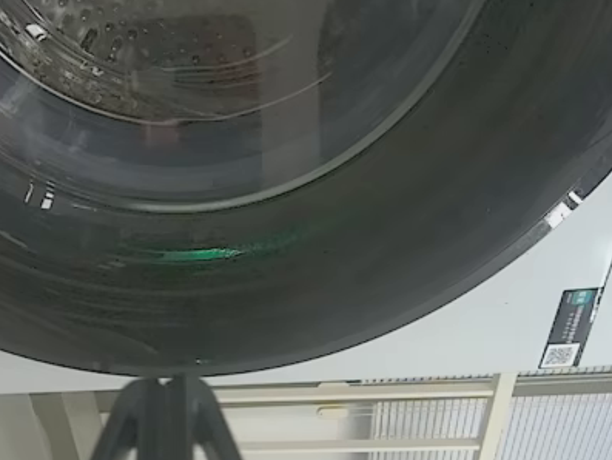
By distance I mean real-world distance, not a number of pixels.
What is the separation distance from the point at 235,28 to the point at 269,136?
0.06m

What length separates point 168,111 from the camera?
0.42 metres

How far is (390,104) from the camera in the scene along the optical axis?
411 mm

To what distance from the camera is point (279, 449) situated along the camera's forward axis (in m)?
1.73

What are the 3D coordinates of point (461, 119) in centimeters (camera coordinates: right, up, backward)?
(7.5, 5.3, -40.3)

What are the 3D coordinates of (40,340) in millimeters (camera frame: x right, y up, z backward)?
(-152, -63, -413)

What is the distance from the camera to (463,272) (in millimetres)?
408

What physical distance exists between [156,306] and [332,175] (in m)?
0.12

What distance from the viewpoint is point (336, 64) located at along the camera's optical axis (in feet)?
1.35

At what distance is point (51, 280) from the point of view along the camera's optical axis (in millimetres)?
433

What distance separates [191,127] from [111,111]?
1.81 inches

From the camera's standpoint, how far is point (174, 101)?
1.389 ft

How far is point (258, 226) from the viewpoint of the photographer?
1.446 feet

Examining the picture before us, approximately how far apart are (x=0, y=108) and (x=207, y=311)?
164mm

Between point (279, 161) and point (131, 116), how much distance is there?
0.285 ft

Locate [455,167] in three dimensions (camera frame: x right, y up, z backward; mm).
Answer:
(74, 30, -407)

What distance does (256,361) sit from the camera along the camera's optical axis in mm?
432

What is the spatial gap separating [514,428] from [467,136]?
1519mm
